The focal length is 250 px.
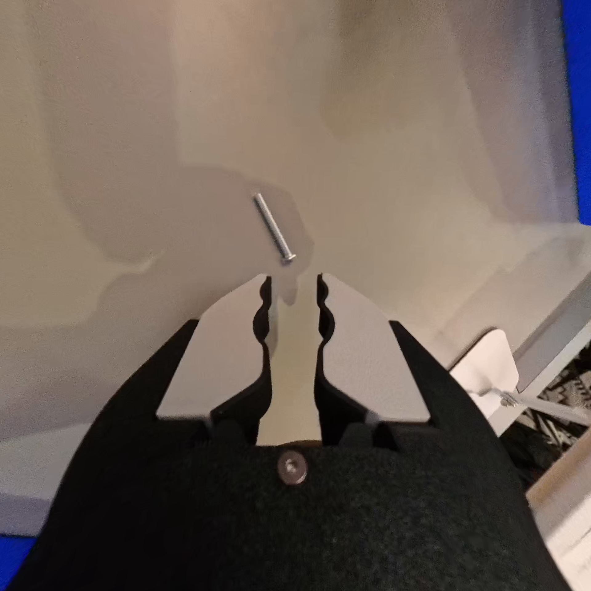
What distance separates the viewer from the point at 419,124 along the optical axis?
0.167 meters

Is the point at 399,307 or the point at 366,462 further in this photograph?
the point at 399,307

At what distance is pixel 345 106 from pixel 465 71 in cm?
9.6

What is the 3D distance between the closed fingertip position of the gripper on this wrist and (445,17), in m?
0.182

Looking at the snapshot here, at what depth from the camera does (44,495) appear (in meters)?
0.155

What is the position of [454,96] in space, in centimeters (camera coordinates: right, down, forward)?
(10.9, -13.6, 17.0)

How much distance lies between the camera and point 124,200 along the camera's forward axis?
0.121 m

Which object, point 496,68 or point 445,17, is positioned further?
point 496,68

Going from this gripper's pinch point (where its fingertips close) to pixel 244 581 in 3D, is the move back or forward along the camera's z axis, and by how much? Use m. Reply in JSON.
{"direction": "back", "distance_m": 0.107}

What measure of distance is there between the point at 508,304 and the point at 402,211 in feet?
0.690

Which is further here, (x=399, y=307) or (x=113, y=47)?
(x=399, y=307)

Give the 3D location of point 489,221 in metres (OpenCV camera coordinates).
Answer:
(0.178, -0.068, 0.228)

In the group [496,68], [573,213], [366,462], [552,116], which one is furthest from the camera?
[573,213]

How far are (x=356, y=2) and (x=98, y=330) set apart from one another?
0.727 feet

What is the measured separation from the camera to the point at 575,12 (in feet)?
0.564

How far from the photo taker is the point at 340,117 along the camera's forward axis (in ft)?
0.479

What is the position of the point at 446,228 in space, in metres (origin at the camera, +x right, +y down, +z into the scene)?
(0.128, -0.057, 0.210)

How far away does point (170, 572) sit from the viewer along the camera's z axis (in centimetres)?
3.7

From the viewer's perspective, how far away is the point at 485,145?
0.194 m

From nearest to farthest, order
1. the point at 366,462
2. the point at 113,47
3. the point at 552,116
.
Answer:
1. the point at 366,462
2. the point at 113,47
3. the point at 552,116

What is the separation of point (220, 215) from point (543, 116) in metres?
0.278

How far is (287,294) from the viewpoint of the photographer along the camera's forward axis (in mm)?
173

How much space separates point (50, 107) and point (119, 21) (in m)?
0.045

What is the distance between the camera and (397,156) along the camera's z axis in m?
0.169

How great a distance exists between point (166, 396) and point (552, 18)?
0.332m

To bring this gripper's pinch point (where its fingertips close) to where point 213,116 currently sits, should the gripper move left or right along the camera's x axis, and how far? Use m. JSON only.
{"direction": "left", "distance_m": 0.040}

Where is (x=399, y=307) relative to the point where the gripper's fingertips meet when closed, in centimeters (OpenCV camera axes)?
(9.3, 2.1, 7.8)
